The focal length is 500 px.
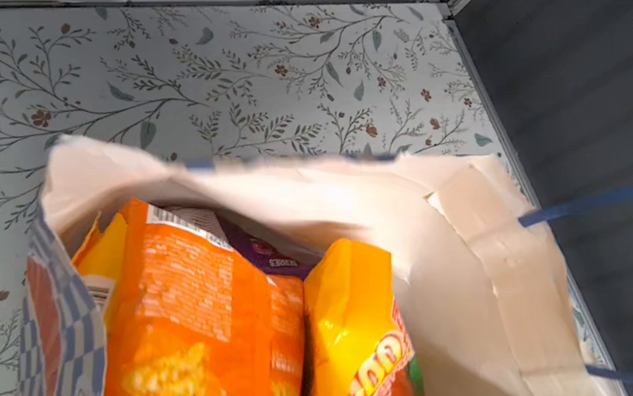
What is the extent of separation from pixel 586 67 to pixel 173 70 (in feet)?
1.773

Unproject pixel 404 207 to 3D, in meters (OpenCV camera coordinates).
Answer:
(0.050, 0.005, 0.299)

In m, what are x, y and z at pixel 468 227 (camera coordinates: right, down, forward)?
(0.086, 0.016, 0.297)

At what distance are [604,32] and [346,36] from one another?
329 mm

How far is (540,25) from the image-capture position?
0.737m

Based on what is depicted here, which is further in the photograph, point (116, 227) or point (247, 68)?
point (247, 68)

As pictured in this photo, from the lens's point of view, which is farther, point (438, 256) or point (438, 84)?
point (438, 84)

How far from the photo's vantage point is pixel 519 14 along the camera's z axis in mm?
760

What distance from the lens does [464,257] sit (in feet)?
0.984

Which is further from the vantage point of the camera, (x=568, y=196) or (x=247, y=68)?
(x=568, y=196)

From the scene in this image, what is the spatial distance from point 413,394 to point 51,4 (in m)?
0.449

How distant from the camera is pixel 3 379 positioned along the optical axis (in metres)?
0.348

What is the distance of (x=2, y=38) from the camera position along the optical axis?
1.408ft

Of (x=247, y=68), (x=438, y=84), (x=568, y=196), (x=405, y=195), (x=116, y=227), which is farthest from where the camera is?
(x=568, y=196)

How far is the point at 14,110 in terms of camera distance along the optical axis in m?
0.414

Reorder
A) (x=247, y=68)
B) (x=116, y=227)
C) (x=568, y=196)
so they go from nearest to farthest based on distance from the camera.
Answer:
(x=116, y=227)
(x=247, y=68)
(x=568, y=196)

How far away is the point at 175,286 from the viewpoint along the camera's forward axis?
22.0 centimetres

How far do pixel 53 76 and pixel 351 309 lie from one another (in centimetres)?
35.0

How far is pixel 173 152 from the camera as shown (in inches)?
18.64

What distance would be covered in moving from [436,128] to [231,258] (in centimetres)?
47.5

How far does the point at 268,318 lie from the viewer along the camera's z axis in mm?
249

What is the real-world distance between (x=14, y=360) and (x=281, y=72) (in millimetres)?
374

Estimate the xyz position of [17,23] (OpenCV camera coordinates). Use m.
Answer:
(-0.274, -0.149, 0.440)
